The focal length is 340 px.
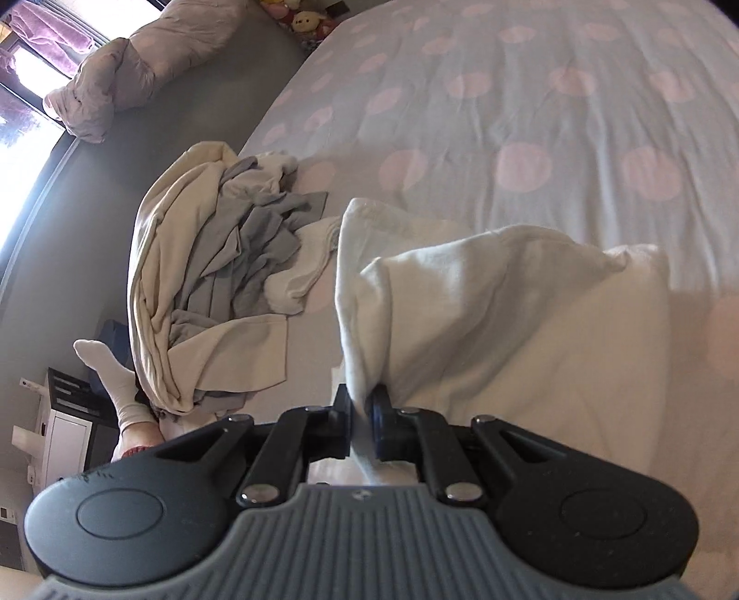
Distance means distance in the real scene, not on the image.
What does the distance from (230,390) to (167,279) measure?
0.163 meters

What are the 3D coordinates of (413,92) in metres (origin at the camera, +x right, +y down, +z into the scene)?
(0.078, -0.341, 0.458)

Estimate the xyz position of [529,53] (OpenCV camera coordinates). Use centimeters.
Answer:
(25.1, -39.0, 36.8)

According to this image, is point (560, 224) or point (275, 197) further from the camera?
point (275, 197)

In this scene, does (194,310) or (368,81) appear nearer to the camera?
(194,310)

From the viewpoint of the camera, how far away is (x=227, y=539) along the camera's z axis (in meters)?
0.043

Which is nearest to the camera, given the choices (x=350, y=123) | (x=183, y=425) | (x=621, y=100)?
(x=621, y=100)

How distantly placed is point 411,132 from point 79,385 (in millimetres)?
1384

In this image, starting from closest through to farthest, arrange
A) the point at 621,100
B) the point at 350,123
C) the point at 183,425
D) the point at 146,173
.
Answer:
the point at 621,100 < the point at 183,425 < the point at 350,123 < the point at 146,173

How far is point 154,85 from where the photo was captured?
0.979 meters

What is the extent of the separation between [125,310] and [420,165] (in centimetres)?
132.2

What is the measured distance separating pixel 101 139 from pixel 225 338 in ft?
3.728

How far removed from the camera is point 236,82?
138.4cm

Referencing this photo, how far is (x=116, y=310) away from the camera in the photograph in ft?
3.764

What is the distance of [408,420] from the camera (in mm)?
93

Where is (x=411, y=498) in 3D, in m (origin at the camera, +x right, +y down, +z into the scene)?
(0.009, 0.034, 0.055)

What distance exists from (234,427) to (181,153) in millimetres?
1585

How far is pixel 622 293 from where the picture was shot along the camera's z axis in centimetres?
17.3

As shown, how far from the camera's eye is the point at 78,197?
0.936 m

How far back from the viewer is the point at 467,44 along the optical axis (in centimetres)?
44.9

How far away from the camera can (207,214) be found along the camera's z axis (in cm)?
41.4

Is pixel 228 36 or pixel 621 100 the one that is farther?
pixel 228 36

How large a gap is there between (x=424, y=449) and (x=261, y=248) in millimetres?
392
